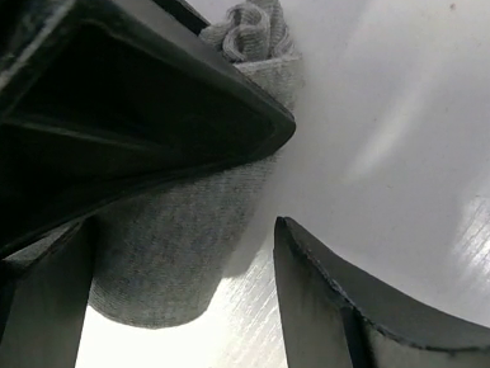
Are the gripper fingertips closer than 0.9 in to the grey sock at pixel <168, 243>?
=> Yep
